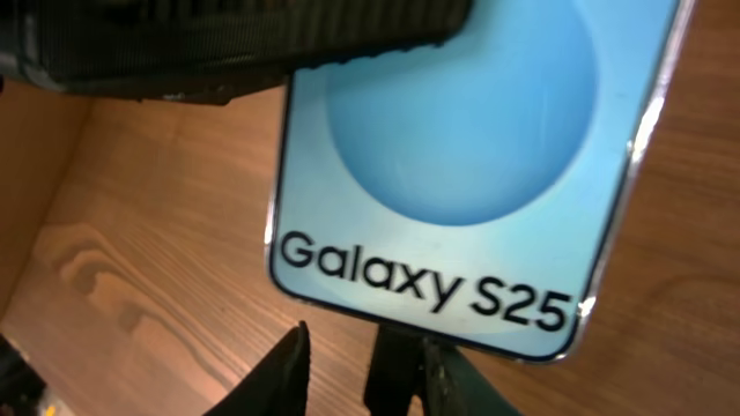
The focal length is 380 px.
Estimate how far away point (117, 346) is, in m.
0.524
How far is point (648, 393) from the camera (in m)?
0.276
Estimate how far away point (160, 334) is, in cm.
49.4
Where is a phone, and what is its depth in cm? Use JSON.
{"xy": [466, 143], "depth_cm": 7.7}
